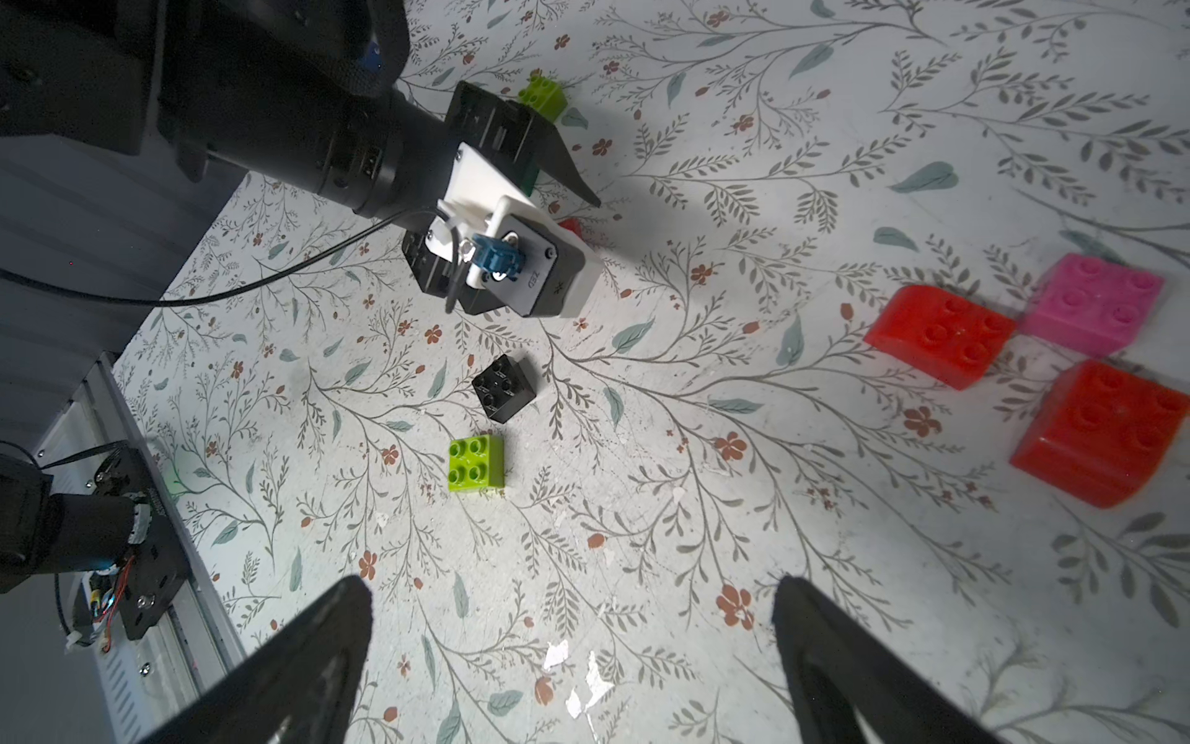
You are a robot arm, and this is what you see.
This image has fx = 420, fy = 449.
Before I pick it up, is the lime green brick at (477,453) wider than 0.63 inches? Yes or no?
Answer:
Yes.
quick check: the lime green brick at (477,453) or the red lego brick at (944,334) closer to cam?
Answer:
That would be the red lego brick.
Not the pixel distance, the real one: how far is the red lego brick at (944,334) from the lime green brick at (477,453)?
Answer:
My estimate is 260 millimeters.
